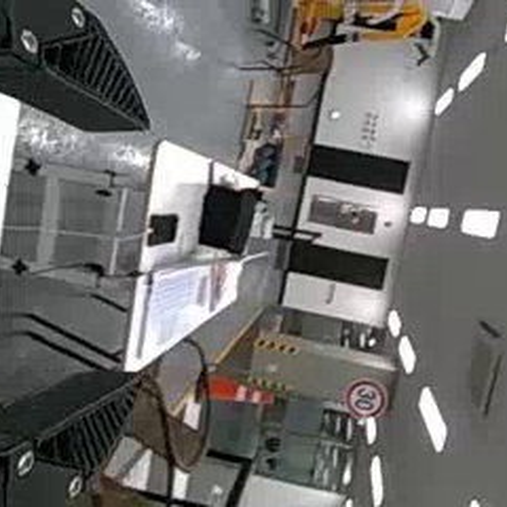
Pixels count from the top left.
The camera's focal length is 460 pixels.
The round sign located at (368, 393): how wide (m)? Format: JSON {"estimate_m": 0.483}
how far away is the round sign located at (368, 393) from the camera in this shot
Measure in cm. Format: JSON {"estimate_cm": 521.6}
